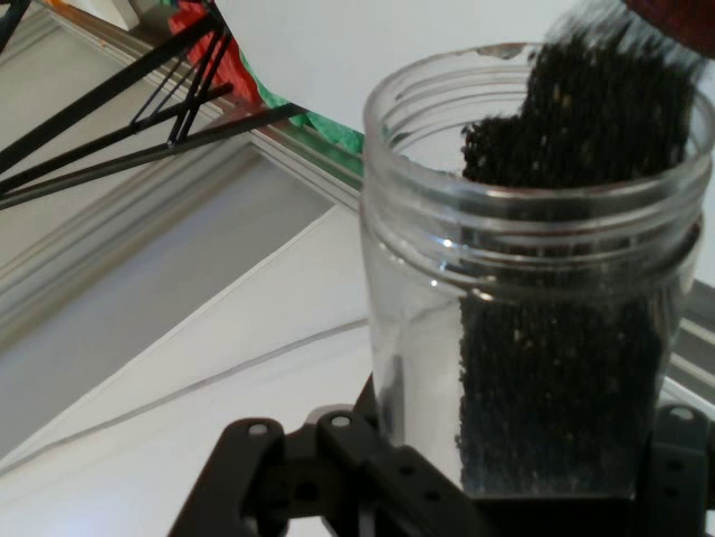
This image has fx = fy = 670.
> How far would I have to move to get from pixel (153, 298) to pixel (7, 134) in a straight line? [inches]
43.2
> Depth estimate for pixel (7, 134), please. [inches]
68.9
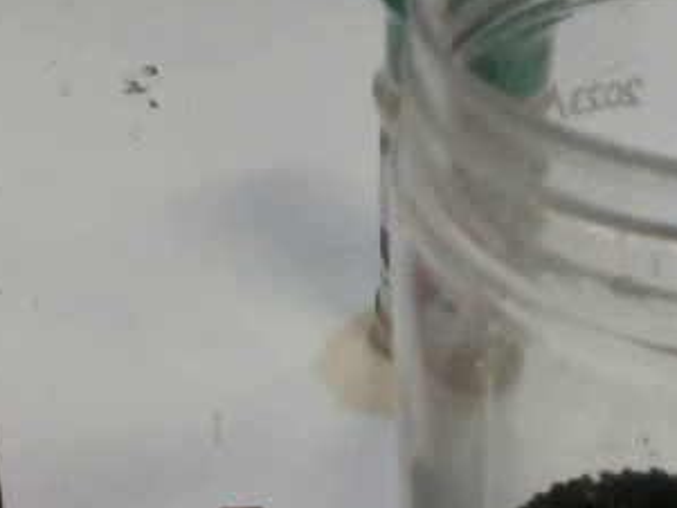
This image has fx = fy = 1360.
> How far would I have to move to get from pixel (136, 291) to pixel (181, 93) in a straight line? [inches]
3.8
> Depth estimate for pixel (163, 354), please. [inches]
13.7
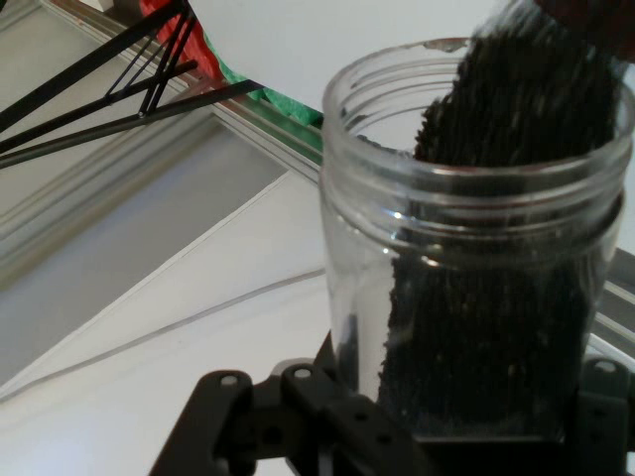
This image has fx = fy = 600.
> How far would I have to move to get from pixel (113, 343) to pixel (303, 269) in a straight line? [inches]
10.6
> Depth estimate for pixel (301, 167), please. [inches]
33.7
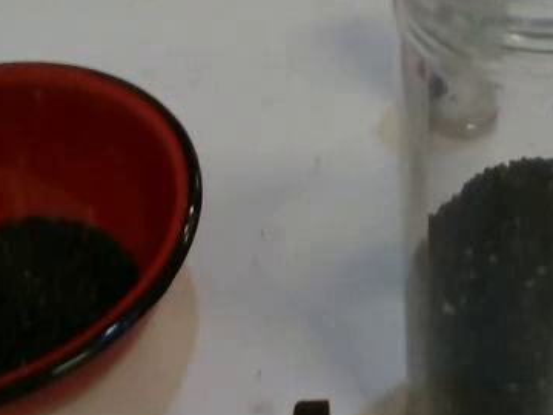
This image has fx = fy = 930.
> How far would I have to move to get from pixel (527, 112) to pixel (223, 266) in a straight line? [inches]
7.9
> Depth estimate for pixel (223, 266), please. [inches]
14.4
